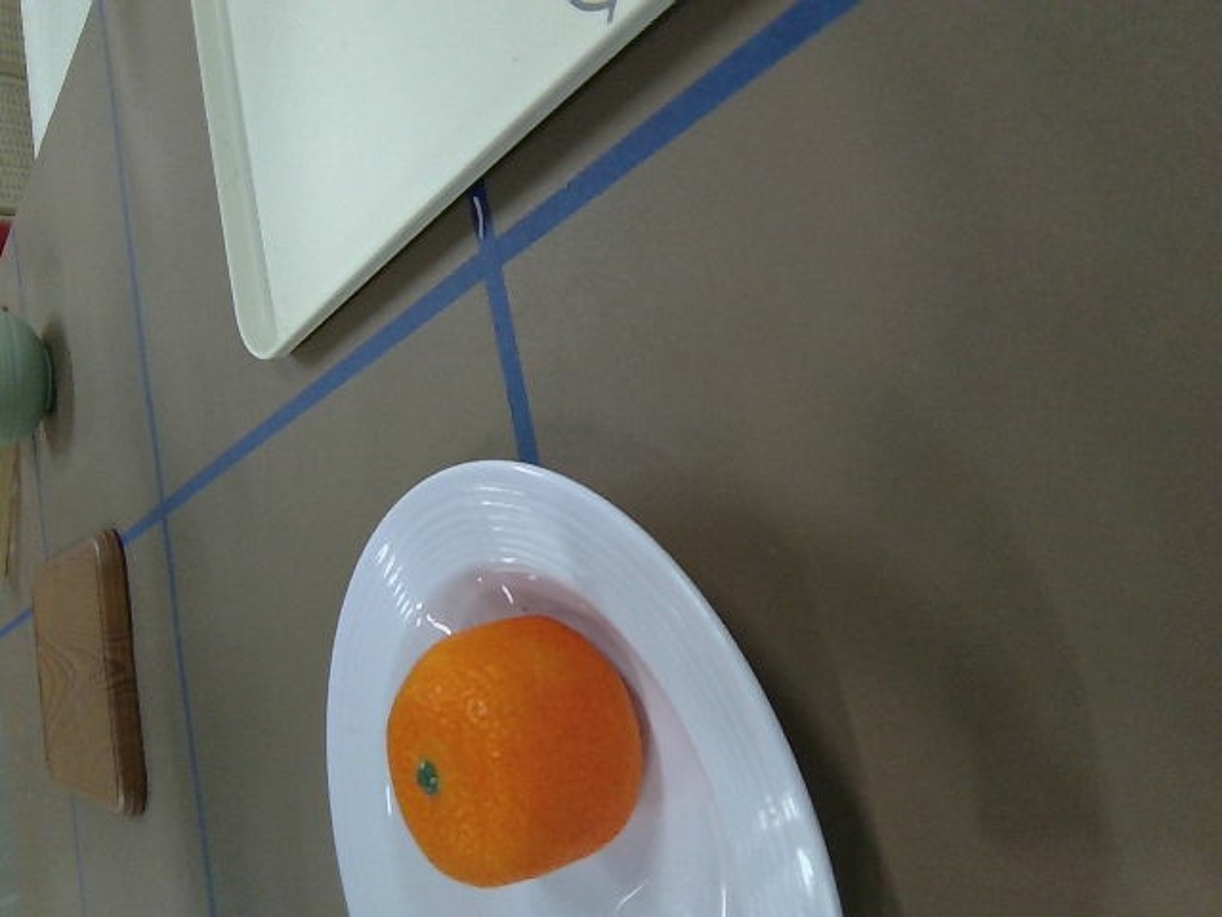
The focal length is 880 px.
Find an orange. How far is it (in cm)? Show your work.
Location: (510, 726)
Endpoints: (478, 628), (550, 869)
Size in pixels = √((550 − 478)² + (869 − 628)²) = 252 px
True size ≈ 6.0 cm
Depth = focal length × true size ÷ size in pixels = 880 × 6.0 ÷ 252 = 21.0 cm
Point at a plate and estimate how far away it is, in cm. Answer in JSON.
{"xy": [489, 539], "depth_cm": 24.7}
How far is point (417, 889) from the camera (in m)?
0.300
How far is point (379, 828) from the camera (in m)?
0.315
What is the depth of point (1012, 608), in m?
0.169
